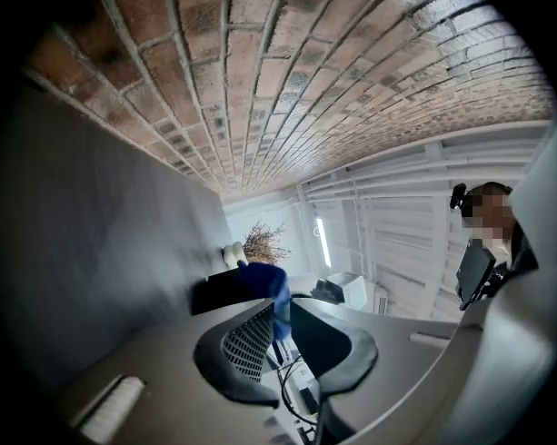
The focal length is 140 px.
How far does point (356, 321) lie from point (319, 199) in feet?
10.274

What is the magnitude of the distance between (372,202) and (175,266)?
258.3cm

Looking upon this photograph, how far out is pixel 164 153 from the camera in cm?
33.1

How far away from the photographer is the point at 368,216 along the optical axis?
6.856 feet

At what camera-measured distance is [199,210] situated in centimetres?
38.3

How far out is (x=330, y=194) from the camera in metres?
2.653

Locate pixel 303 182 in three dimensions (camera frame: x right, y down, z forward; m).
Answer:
(0.632, -0.989, 3.323)

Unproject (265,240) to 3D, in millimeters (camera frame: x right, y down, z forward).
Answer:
(-48, 66, 508)

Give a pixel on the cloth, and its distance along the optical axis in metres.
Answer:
[265,282], 0.194 metres

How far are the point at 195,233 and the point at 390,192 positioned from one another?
2.176 meters

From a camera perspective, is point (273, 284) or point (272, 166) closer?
point (273, 284)

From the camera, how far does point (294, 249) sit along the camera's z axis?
3886 millimetres

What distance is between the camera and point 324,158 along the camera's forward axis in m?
1.116

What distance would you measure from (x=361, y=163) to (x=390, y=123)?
1816mm

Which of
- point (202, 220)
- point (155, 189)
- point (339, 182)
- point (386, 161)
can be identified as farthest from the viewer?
point (339, 182)

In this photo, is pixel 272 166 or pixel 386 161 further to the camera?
pixel 386 161

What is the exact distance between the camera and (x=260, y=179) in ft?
4.489

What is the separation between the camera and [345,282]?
0.233 m
